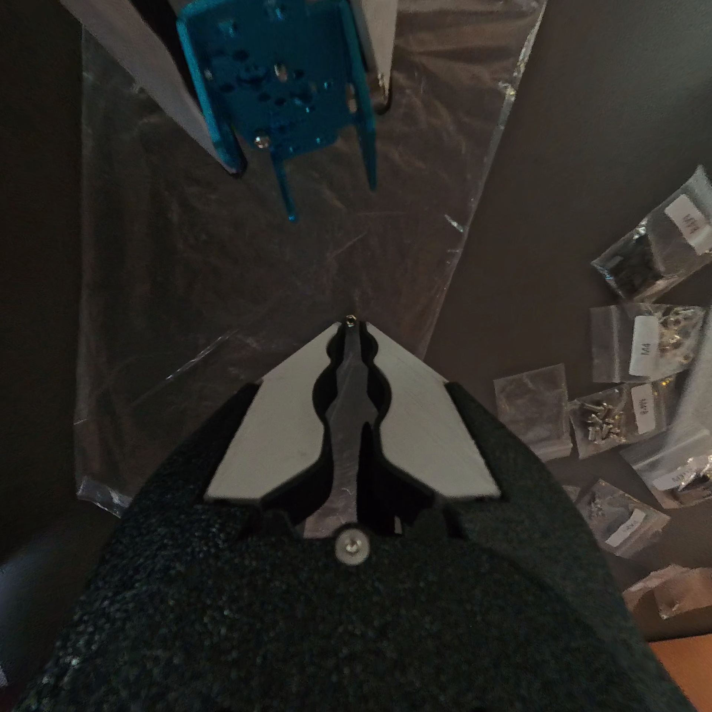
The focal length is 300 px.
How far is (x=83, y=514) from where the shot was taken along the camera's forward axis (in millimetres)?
183

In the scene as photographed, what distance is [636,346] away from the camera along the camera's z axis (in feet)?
0.496

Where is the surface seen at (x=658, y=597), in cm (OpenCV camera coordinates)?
(21.4, 17.1, 21.1)

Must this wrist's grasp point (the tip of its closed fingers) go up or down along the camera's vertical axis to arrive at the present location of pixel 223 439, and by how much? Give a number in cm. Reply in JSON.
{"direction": "down", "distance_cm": 3.6}

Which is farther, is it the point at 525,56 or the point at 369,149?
the point at 525,56

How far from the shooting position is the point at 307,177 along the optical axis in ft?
0.449

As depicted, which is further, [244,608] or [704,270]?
[704,270]

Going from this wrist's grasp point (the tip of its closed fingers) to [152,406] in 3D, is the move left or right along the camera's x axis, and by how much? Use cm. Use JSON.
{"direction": "left", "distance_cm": 11.2}

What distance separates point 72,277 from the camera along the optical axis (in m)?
0.146

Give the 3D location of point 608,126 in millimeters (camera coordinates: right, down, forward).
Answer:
(113, -103, 134)

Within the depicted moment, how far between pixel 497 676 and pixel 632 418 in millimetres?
194

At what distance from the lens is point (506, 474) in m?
0.068

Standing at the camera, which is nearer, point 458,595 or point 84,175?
point 458,595

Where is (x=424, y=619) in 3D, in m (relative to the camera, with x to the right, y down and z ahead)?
(0.010, 0.038, 0.043)

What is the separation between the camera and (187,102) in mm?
72

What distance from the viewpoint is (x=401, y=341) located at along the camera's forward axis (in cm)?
15.9

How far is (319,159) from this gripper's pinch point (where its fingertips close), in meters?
0.077

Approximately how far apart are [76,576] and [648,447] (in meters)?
0.367

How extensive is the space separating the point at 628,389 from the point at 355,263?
0.167 metres

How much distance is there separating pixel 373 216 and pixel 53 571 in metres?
0.296

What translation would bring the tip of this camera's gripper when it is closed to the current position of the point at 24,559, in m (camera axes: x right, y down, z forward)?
(-0.212, 0.146, 0.039)

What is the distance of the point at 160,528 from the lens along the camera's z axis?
0.190ft

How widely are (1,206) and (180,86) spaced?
140mm

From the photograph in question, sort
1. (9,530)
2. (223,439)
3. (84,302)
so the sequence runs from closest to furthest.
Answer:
(223,439)
(84,302)
(9,530)

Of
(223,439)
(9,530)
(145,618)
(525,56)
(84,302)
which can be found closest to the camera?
(145,618)

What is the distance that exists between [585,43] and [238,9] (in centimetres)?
15.2

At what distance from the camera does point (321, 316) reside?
154 millimetres
